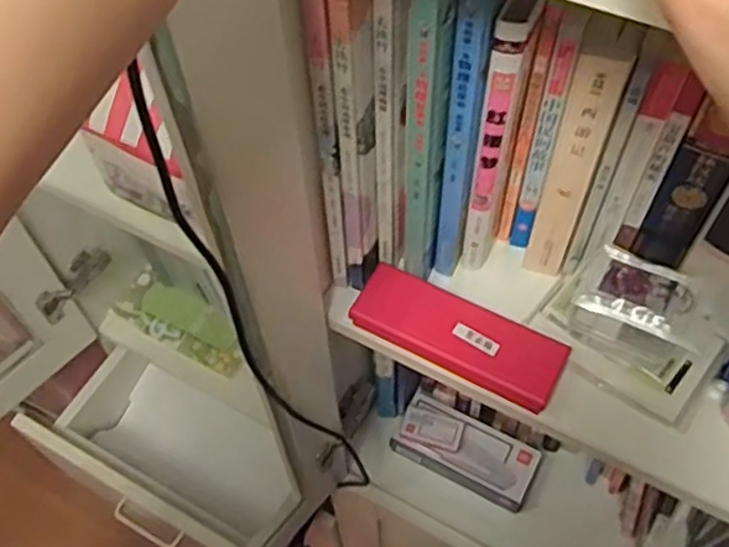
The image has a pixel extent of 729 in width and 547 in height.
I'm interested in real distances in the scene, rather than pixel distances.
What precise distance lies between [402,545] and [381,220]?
94.4cm

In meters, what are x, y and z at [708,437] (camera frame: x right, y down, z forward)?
(0.256, 0.122, 0.563)

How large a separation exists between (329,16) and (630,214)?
1.003 feet

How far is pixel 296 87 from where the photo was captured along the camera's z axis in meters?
0.439

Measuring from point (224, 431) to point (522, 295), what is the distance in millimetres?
720

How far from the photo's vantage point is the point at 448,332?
574 mm

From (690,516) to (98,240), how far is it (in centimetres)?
78.8

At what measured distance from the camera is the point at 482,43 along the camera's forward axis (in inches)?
16.98

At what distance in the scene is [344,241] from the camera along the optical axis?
22.62 inches

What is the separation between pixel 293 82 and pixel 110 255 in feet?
2.061

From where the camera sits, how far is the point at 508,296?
0.647 metres

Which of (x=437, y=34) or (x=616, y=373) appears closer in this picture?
(x=437, y=34)

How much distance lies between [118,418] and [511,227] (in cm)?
73.4

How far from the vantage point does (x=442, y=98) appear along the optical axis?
1.516 feet

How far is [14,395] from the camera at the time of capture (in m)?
0.946

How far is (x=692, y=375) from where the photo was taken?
571 mm

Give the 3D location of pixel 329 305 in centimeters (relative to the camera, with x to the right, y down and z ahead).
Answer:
(-2.9, 2.6, 61.8)

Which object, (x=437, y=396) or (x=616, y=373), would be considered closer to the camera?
(x=616, y=373)

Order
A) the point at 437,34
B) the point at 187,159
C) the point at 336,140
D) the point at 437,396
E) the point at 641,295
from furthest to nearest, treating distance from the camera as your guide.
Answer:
the point at 437,396 > the point at 641,295 > the point at 336,140 > the point at 437,34 > the point at 187,159

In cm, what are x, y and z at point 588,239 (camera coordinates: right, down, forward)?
(17.9, -2.7, 60.3)

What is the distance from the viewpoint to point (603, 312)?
553 millimetres

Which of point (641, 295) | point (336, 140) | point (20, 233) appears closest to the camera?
point (336, 140)

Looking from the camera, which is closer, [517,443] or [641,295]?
[641,295]
